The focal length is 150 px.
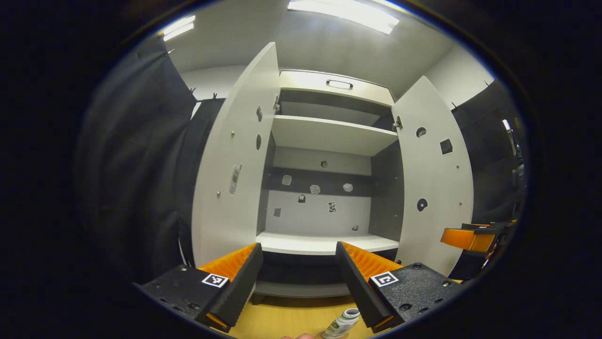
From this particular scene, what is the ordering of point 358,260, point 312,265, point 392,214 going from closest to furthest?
1. point 358,260
2. point 392,214
3. point 312,265

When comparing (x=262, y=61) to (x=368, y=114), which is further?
(x=368, y=114)

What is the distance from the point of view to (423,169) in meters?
0.343

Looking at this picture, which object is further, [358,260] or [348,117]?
[348,117]

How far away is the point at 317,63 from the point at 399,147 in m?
1.615

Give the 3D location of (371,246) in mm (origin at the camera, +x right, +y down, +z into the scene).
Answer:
(244, 286, 409)

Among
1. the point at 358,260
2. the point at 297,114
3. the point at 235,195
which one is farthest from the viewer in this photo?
the point at 297,114

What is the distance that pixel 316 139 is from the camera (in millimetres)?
623

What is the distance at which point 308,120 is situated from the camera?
490 millimetres

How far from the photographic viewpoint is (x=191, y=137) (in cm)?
86.9

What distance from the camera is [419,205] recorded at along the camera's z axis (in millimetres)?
339

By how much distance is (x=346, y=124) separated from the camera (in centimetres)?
49.1

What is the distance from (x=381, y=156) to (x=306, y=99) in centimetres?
45.5

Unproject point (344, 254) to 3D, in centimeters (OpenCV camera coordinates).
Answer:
(4.2, 8.8, 11.8)

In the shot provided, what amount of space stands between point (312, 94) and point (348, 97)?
151mm

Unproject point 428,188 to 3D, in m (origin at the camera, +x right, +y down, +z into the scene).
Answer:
(0.370, 0.052, 0.311)

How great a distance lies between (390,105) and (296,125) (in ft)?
1.444

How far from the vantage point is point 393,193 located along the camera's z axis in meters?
0.510

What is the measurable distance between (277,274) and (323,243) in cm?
25.4

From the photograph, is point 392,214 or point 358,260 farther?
point 392,214

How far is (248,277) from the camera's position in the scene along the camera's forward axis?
0.292ft

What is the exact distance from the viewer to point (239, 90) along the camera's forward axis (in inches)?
7.64

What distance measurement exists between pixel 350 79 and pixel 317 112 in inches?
10.25
